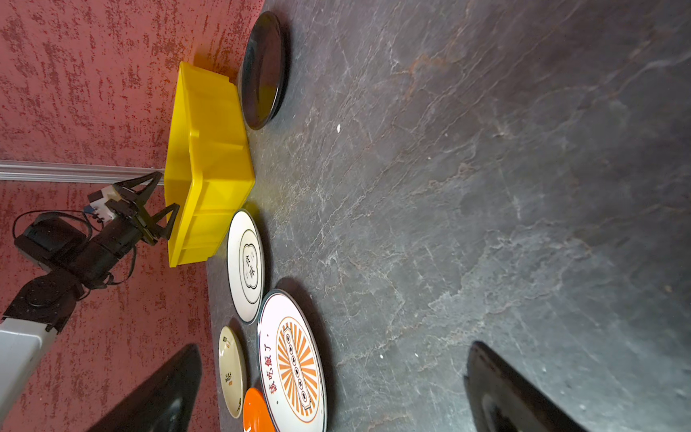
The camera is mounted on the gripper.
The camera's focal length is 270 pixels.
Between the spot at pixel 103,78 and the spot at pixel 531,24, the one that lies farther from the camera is the spot at pixel 103,78.
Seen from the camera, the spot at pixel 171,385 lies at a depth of 81 millimetres.
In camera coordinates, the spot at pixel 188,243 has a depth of 551 millimetres.
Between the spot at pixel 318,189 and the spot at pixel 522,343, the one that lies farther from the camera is the spot at pixel 318,189.
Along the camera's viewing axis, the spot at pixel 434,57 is 190 millimetres out.
